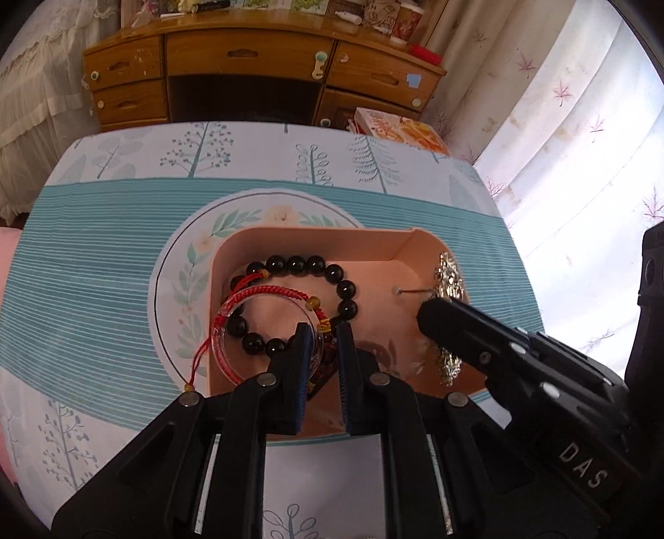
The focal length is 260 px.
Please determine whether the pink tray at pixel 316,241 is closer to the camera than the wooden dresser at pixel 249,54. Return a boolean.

True

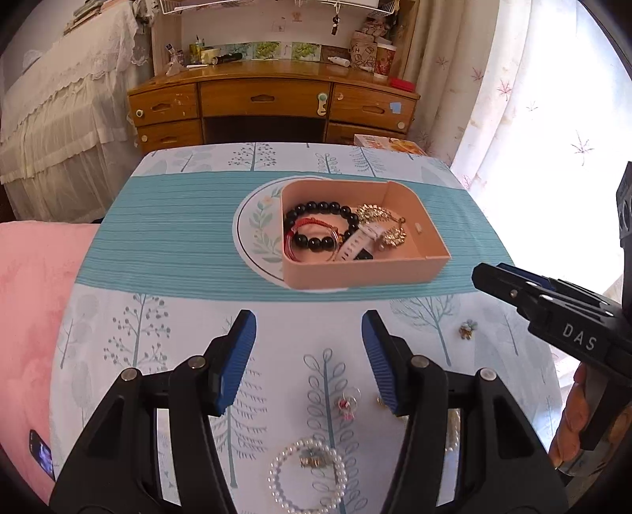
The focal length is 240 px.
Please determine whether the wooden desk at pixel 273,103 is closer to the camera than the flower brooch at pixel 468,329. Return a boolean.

False

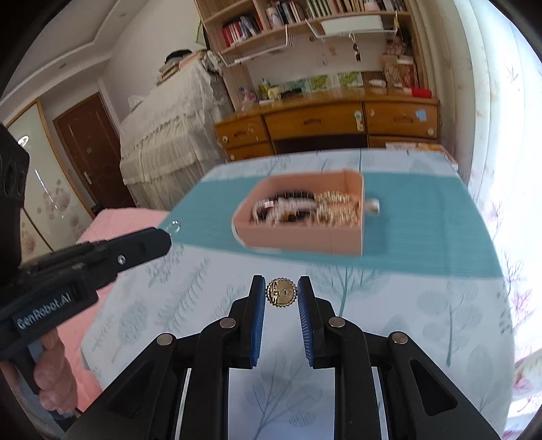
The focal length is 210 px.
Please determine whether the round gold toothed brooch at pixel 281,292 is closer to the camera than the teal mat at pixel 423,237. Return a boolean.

True

